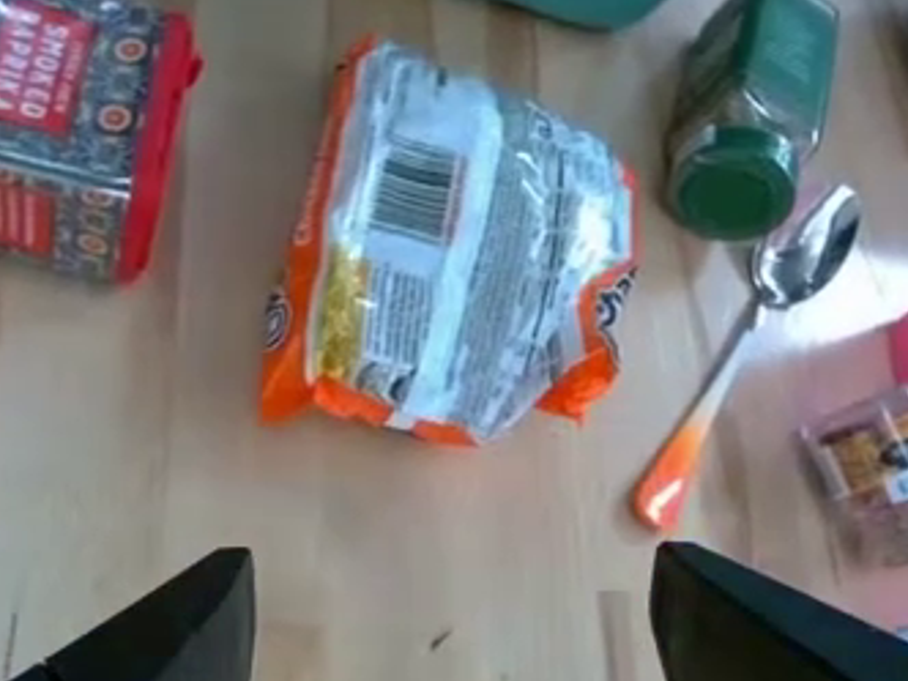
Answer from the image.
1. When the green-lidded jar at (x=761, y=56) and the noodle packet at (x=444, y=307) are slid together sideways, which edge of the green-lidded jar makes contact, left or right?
left
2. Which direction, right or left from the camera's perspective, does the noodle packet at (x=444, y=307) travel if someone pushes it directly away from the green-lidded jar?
left
